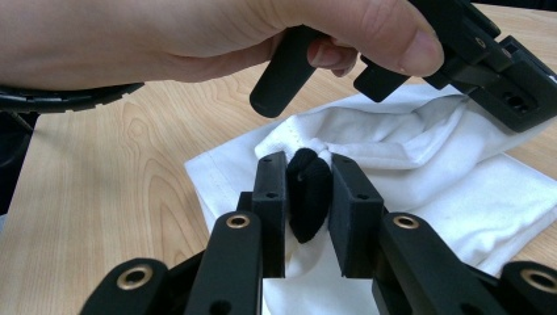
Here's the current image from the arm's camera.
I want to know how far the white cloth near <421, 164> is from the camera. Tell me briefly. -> Close to 129 millimeters.
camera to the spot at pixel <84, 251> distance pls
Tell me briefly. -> It's roughly 200 millimeters from the lens.
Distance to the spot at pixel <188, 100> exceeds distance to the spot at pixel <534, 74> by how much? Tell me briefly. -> My estimate is 229 millimeters.
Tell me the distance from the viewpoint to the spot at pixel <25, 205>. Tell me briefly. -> Roughly 255 millimeters from the viewpoint.
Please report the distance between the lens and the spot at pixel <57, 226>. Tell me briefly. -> Estimated at 226 millimeters.
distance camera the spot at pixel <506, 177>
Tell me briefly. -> About 171 millimeters.
